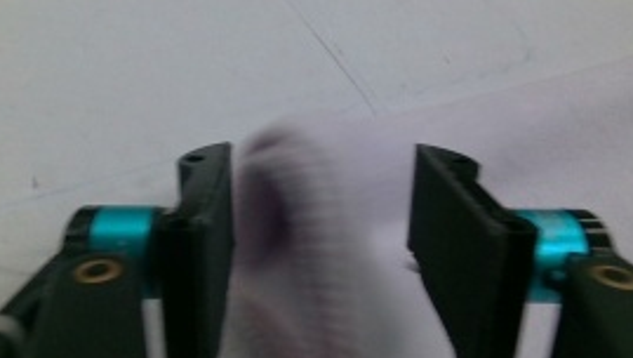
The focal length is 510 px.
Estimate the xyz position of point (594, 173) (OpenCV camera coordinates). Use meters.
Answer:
(0.118, -0.003, 0.228)

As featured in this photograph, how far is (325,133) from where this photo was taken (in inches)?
6.93

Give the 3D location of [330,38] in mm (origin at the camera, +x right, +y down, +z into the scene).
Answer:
(5, -59, 216)

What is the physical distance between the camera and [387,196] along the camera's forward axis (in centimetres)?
17.1

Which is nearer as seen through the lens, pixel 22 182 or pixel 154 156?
pixel 22 182

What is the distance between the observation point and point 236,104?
174 mm

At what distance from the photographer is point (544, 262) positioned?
0.079 meters

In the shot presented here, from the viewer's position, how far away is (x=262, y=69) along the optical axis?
189 mm

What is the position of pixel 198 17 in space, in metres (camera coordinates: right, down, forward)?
(-0.046, -0.063, 0.193)

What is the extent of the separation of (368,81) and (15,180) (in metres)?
0.134

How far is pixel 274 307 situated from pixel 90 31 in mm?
118

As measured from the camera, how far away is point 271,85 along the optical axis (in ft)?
0.608

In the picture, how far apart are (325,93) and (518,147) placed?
3.29 inches

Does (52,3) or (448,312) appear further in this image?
(52,3)

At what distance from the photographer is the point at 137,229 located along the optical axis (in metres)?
0.076

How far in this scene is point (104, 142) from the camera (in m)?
0.145

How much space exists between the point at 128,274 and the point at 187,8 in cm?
15.3

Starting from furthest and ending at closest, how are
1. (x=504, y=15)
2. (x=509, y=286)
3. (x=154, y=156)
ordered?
(x=504, y=15) > (x=154, y=156) > (x=509, y=286)

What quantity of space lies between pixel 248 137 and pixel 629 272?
4.57 inches

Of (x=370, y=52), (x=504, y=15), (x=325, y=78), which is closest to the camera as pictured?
(x=325, y=78)

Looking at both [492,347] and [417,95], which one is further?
[417,95]

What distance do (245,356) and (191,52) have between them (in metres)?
0.111

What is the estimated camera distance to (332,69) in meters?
0.204
